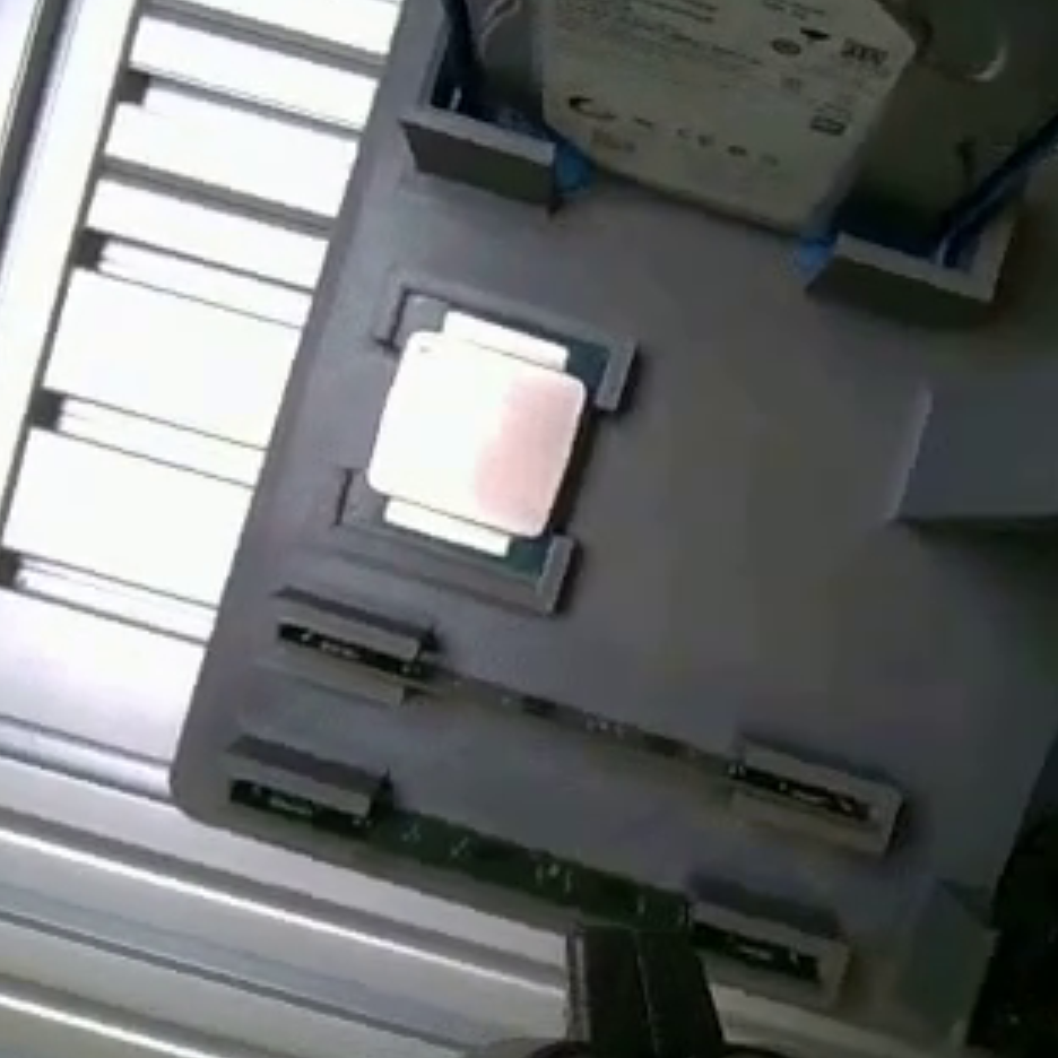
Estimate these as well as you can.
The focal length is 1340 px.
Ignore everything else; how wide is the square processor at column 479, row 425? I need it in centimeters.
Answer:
4.3 cm
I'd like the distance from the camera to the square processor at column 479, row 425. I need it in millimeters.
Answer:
296 mm
